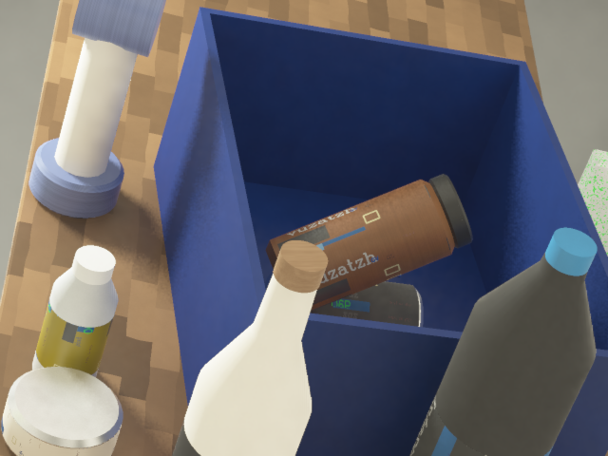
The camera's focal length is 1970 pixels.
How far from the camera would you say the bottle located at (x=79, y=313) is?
4.7 feet
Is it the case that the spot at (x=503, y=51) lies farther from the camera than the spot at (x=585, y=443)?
yes
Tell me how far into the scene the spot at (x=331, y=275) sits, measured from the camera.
4.9 feet
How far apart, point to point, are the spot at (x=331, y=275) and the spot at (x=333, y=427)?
0.4 feet
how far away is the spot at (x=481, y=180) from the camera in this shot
5.9 feet
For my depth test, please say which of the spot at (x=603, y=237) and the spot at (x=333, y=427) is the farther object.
the spot at (x=603, y=237)
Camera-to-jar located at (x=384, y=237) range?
4.9 feet
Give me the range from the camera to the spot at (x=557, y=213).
5.3 feet
